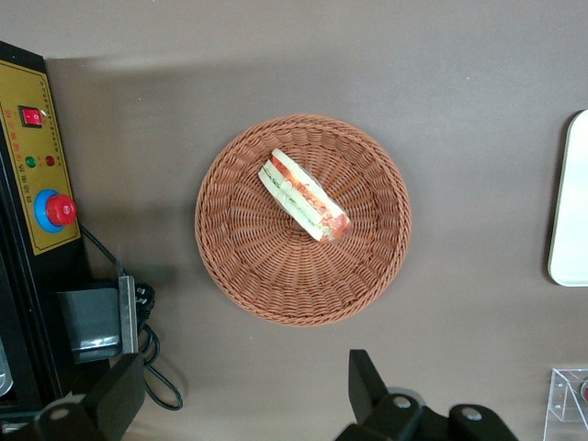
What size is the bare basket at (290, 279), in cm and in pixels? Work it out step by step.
Real span ≈ 28.8 cm
Opposite edges: (196, 220), (410, 220)
Span in the image = 410 − 196 = 214 px
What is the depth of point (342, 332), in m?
0.57
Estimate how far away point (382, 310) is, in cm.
56.4
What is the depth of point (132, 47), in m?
0.49
